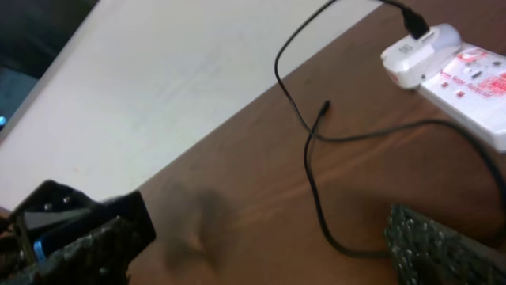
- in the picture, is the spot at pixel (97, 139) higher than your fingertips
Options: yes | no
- yes
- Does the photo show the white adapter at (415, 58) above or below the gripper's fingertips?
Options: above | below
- above
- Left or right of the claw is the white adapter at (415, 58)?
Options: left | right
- right
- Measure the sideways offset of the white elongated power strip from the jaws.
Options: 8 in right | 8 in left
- 8 in right
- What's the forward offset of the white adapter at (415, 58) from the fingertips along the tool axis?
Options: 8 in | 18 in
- 8 in
